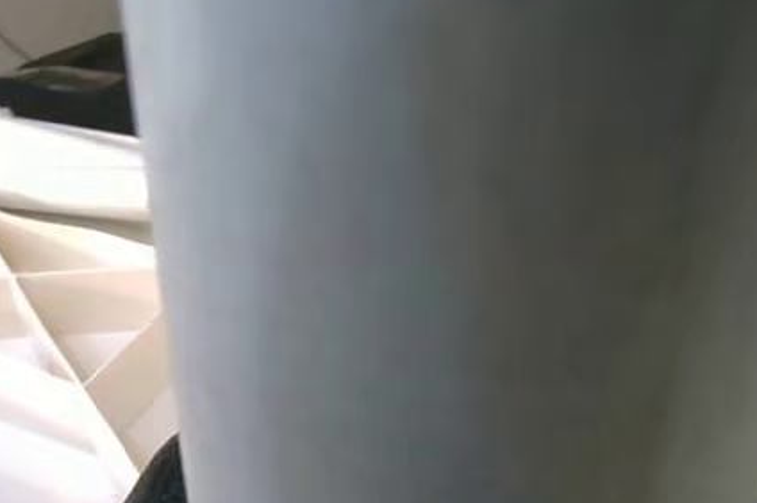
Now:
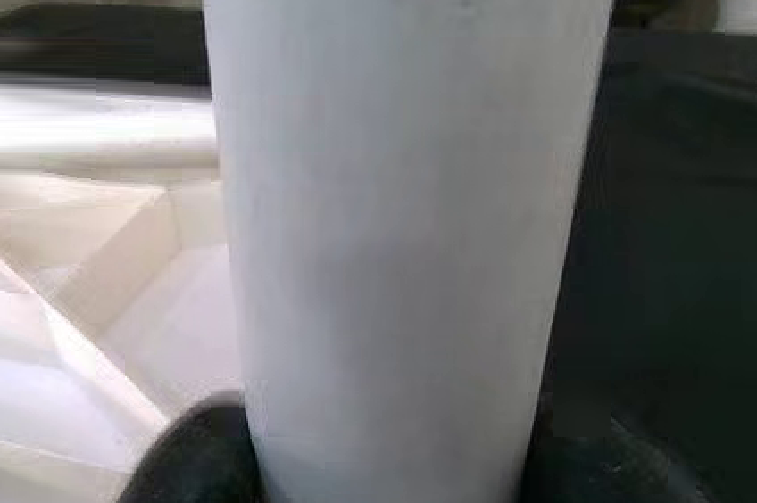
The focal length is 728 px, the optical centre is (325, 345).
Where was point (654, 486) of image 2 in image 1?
on the gripper
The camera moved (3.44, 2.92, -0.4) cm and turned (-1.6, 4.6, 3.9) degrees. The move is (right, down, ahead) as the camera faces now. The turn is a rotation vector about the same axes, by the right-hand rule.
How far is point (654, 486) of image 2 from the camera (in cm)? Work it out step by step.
In image 1: it moves with the camera, so can't triangulate
Estimated depth ≈ 6.9 cm
